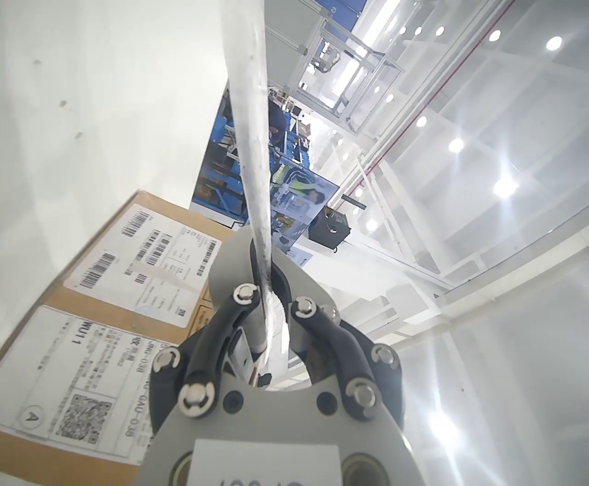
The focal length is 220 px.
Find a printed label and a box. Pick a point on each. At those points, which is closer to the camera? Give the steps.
Printed label: at (150, 265), depth ≈ 19.4 cm
Box: at (78, 356), depth ≈ 13.7 cm
Compare the depths: 13.7 < 19.4
Answer: box
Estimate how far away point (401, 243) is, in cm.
435.2
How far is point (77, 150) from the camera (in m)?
0.121
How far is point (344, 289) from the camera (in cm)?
487.4
